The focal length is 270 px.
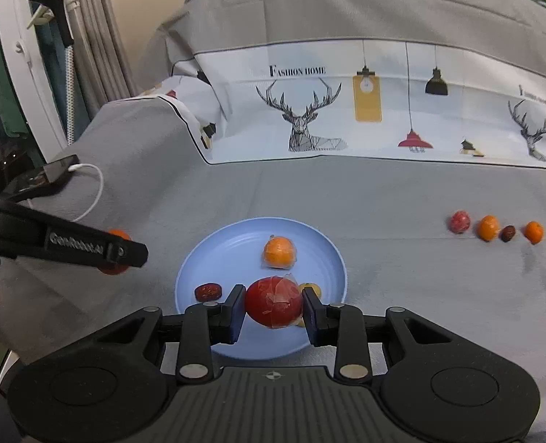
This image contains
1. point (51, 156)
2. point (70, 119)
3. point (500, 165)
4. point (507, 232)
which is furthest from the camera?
point (51, 156)

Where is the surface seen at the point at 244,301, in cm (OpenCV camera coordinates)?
(-1.4, 3.9, 12.9)

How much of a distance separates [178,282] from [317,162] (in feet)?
1.114

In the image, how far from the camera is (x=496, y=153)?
1.479ft

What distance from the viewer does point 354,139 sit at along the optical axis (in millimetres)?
549

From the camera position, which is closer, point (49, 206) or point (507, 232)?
point (49, 206)

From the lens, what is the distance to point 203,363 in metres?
0.060

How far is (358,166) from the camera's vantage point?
48.3 centimetres

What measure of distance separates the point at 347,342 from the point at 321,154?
48.9cm

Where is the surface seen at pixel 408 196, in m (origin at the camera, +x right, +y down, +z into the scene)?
(0.222, -0.042, 0.405)

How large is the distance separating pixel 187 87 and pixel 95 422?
62.3 cm

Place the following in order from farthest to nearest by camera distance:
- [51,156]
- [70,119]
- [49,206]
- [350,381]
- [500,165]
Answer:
[51,156] > [70,119] > [500,165] > [49,206] > [350,381]

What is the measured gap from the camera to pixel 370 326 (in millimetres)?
88

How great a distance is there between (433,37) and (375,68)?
167 mm

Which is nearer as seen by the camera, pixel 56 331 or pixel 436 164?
pixel 56 331

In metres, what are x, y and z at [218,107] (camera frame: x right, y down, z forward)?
(-0.126, -0.268, 0.586)

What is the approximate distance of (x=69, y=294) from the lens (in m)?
0.242

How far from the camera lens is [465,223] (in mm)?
321

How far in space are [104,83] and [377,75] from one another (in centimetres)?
86.5

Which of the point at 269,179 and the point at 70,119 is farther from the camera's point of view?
the point at 70,119

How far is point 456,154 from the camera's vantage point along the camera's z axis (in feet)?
1.545

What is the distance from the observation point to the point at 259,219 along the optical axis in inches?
14.76
